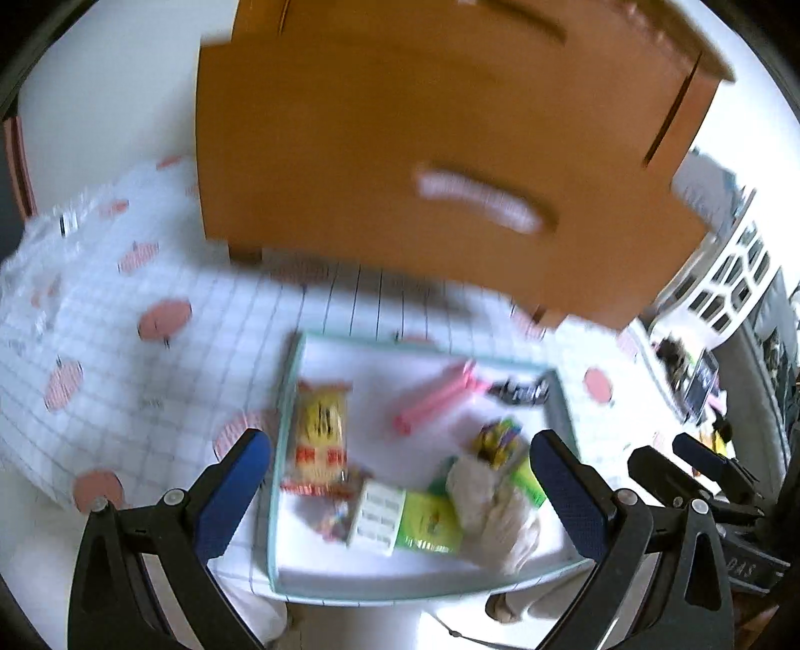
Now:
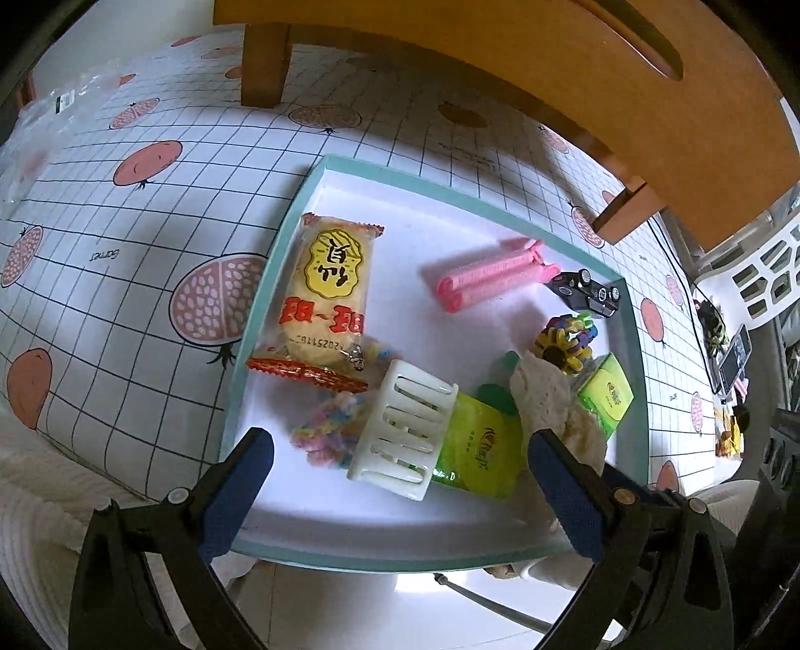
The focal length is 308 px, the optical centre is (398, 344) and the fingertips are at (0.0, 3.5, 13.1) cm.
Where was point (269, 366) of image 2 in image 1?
[292, 489]
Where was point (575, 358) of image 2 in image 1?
[502, 452]
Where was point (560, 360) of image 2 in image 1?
[489, 456]
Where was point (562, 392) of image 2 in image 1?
[484, 481]
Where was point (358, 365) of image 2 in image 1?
[346, 483]
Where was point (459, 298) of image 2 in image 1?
[409, 427]
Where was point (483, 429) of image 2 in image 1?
[430, 512]
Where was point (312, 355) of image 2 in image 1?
[318, 480]
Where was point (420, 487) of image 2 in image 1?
[389, 551]
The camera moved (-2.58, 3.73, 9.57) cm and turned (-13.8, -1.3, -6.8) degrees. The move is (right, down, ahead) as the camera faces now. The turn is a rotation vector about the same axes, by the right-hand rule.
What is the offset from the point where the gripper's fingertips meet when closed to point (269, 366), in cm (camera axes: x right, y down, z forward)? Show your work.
Same point in image 1: (292, 489)
Lens distortion: too large to triangulate
Estimated depth ≈ 13.2 cm
Right of the camera ≈ -5.9 cm
Down from the camera ≈ 1.0 cm
From the fingertips = (right, down, depth) - fingertips = (-5.9, 1.0, 13.2) - (0.0, 3.5, 13.1) = (-5.9, -2.5, 0.1) cm
Between the fingers? no
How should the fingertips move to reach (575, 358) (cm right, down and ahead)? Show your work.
Same point in image 1: (502, 452)
Lens distortion: too large to triangulate
Estimated depth ≈ 18.0 cm
Right of the camera ≈ 11.7 cm
Down from the camera ≈ 0.9 cm
From the fingertips = (right, down, depth) - fingertips = (11.7, 0.9, 18.0) - (0.0, 3.5, 13.1) = (11.7, -2.6, 4.9) cm
Between the fingers? no
